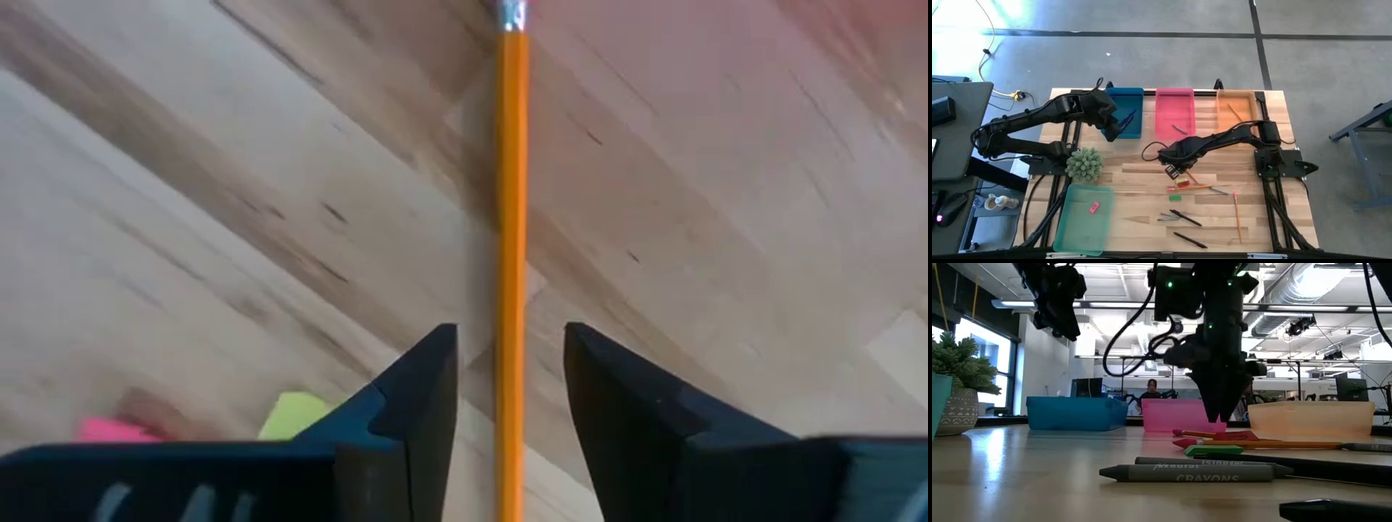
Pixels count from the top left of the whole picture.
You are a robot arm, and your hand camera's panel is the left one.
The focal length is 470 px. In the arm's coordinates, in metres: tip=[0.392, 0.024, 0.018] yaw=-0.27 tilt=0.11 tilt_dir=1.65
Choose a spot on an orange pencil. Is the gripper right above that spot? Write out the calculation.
Orange pencil: pixel (511, 218)
Going straight down, the gripper lands at: (517, 314)
Gap right in the picture ~ -0.002 m
Gap up in the picture ~ 0.025 m
Picture right, in the arm's axes = (cos(yaw), sin(yaw)) = (cos(-0.27), sin(-0.27)) = (0.964, -0.267)
Picture up, in the arm's axes = (-sin(yaw), cos(yaw)) = (0.267, 0.964)
Move = gap right * picture right + gap up * picture up = -0.002 * (0.964, -0.267) + 0.025 * (0.267, 0.964) = (0.005, 0.025) m
Target = tip + move = (0.392, 0.024) + (0.005, 0.025) = (0.397, 0.049) m
Length of the move = sqrt(0.005**2 + 0.025**2) = 0.025 m
Lined up (within 0.02 m)? 0.025 >= 0.02, so no
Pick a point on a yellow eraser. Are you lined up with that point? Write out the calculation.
Yellow eraser: pixel (297, 413)
Going straight down, the gripper lands at: (517, 314)
Gap right in the picture ~ -0.063 m
Gap up in the picture ~ -0.032 m
Picture right, in the arm's axes = (cos(yaw), sin(yaw)) = (cos(-0.27), sin(-0.27)) = (0.964, -0.267)
Picture up, in the arm's axes = (-sin(yaw), cos(yaw)) = (0.267, 0.964)
Move = gap right * picture right + gap up * picture up = -0.063 * (0.964, -0.267) + (-0.032) * (0.267, 0.964) = (-0.069, -0.014) m
Target = tip + move = (0.392, 0.024) + (-0.069, -0.014) = (0.323, 0.010) m
Length of the move = sqrt((-0.069)**2 + (-0.014)**2) = 0.070 m
Lined up (within 0.02 m)? 0.070 >= 0.02, so no
